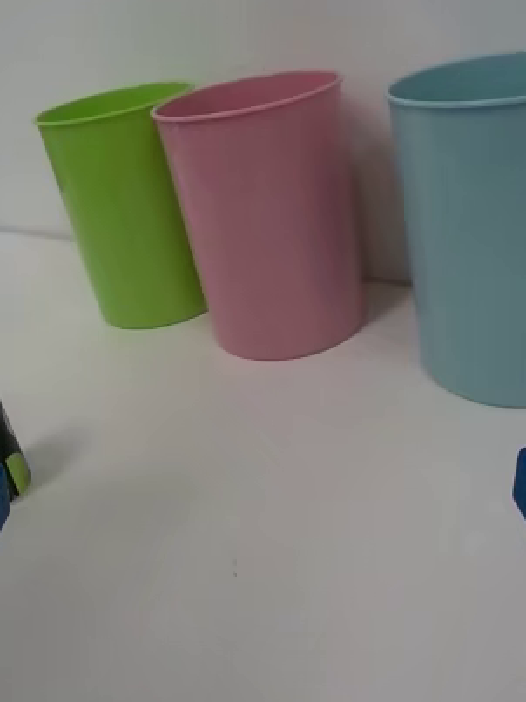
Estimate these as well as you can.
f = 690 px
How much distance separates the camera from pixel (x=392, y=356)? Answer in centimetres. 58.3 centimetres.
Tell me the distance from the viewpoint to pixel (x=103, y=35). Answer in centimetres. 73.8 centimetres.
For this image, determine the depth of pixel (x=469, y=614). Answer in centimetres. 36.5 centimetres.
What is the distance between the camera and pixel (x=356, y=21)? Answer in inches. 22.6 inches.
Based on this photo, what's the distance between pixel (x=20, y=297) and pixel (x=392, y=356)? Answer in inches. 19.3 inches.
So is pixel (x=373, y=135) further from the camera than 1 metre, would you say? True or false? False.
